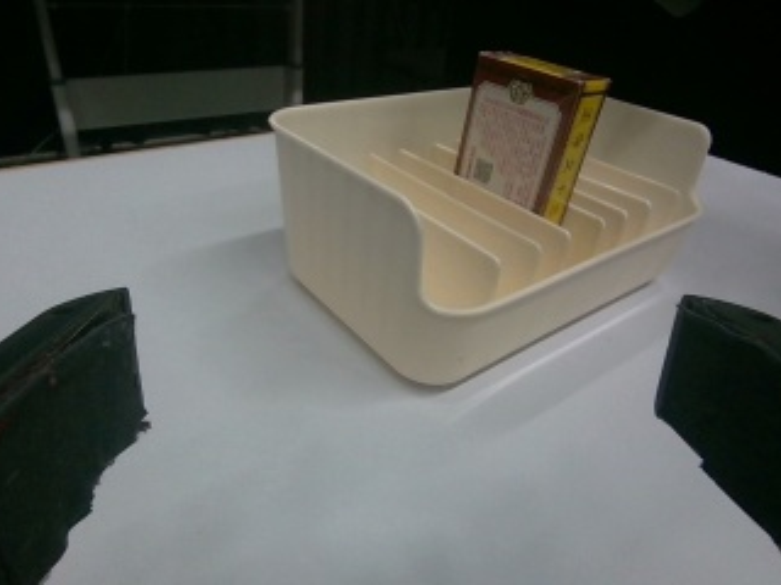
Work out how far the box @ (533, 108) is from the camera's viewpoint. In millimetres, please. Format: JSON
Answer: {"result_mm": 260}
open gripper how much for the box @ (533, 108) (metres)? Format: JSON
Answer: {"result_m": 0.064}
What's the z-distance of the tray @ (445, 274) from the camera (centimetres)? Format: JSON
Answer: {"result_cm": 24.4}
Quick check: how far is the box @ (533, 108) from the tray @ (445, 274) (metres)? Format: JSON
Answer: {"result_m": 0.096}
